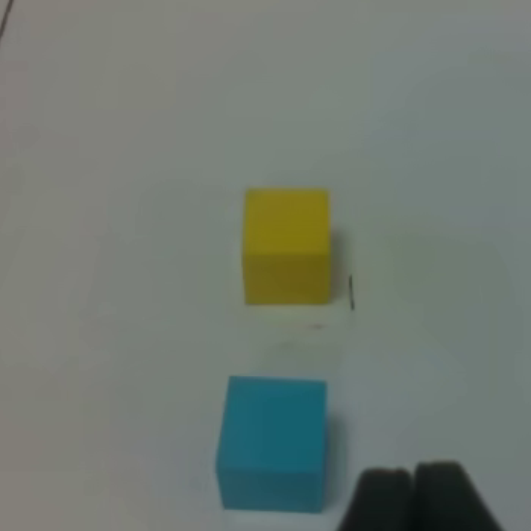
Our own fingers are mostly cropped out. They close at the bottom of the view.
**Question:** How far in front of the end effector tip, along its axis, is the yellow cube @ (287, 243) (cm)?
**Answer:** Approximately 28.8 cm.

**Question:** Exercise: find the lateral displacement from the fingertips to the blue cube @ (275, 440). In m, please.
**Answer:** About 0.039 m left, I think.

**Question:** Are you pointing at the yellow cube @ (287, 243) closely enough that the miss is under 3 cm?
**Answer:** No

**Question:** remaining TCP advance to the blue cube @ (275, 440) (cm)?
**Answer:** Something like 20.3 cm.

